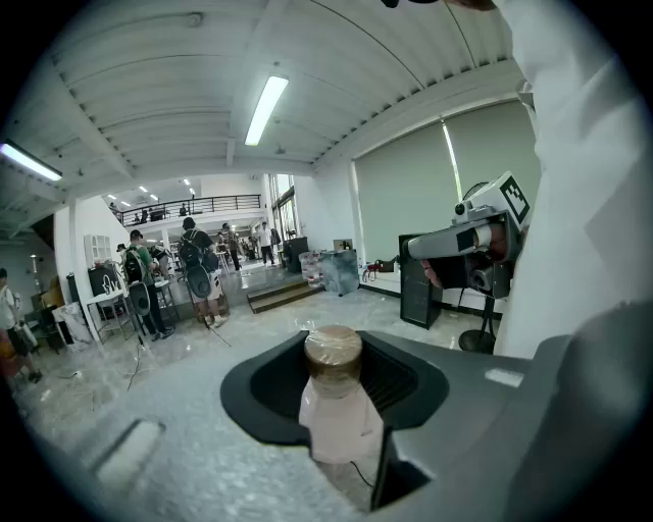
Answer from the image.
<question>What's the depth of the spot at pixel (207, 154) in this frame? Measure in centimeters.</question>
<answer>200.8</answer>
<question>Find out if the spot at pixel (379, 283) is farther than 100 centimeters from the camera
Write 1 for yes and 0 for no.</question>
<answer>1</answer>
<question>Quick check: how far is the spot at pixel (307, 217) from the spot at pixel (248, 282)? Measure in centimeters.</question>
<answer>234.1</answer>
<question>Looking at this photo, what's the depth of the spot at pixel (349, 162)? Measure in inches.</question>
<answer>105.1</answer>
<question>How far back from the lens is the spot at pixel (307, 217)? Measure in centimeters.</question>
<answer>425.9</answer>
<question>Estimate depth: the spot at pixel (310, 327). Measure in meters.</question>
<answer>1.907</answer>
